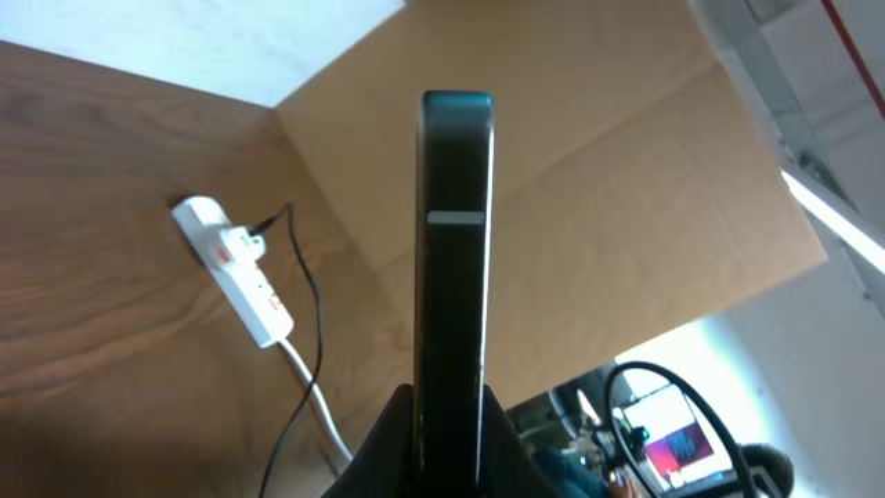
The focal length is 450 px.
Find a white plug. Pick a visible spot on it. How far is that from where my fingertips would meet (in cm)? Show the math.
Where the fingertips would meet: pixel (441, 409), depth ≈ 9.5 cm
White plug: pixel (228, 249), depth ≈ 53.3 cm
Forward = object depth - fingertip depth = 53.3 - 9.5 = 43.8 cm
Right of the fingertips ≈ -25.8 cm
Down from the fingertips ≈ -3.4 cm
Distance = √(forward² + right² + down²) = √(43.8² + (-25.8)² + (-3.4)²) = 50.9 cm
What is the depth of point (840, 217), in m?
2.936
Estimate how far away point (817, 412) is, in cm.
348.3
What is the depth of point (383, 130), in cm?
95.0
